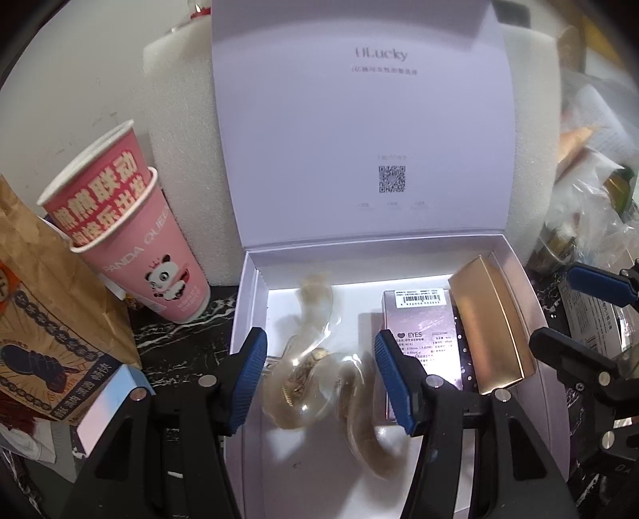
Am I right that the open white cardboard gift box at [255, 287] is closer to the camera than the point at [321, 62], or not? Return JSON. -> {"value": false}
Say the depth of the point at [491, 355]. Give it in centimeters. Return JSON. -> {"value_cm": 13.1}
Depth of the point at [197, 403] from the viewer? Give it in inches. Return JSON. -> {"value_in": 2.5}
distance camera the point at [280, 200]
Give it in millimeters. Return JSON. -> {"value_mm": 163}
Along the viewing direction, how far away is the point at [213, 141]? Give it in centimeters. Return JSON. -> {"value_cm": 14.3}
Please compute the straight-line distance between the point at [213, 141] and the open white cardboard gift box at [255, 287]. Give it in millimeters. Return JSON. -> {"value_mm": 115}
